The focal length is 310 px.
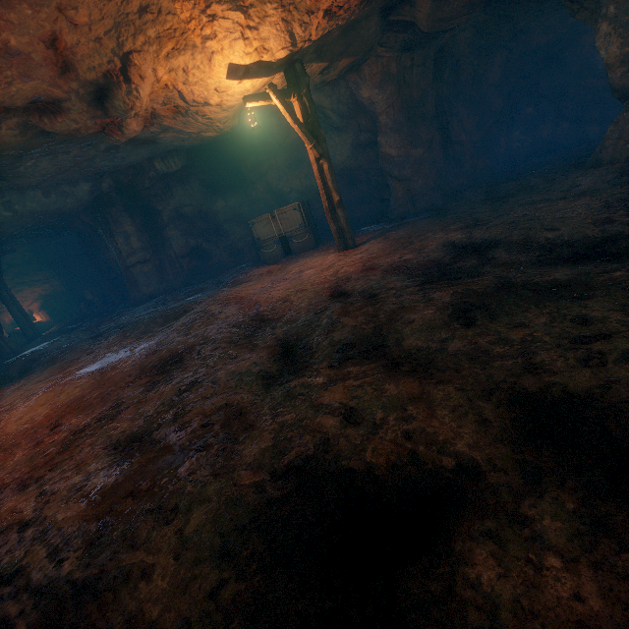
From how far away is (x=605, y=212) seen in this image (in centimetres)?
448

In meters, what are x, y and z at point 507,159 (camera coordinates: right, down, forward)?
(8.97, -7.19, 14.61)

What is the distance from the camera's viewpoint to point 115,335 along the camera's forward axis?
26.2 ft

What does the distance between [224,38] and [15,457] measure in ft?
25.2

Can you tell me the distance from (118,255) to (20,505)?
42.2 feet

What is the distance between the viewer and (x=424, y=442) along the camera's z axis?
1.90 metres

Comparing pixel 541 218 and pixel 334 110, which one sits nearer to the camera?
pixel 541 218

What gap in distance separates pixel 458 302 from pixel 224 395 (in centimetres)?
267

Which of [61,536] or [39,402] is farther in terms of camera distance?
[39,402]

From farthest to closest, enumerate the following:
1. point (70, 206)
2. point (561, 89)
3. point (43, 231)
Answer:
point (43, 231) → point (561, 89) → point (70, 206)

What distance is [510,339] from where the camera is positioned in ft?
8.31

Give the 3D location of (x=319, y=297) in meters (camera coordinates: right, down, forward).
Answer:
(0.10, -0.30, 5.56)

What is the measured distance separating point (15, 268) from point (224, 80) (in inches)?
743

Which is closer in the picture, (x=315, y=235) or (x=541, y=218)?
(x=541, y=218)

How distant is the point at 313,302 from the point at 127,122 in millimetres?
6835

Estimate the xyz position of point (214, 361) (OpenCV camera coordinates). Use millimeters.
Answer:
(-1351, 632, 4258)

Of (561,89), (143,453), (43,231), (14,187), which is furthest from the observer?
(43,231)

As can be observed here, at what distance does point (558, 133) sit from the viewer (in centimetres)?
1412

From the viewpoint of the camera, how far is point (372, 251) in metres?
7.61

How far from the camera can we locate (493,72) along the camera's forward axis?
12.4 m

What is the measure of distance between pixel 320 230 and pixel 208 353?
11474 millimetres

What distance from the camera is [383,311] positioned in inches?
148

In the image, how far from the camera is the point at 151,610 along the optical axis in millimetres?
1470
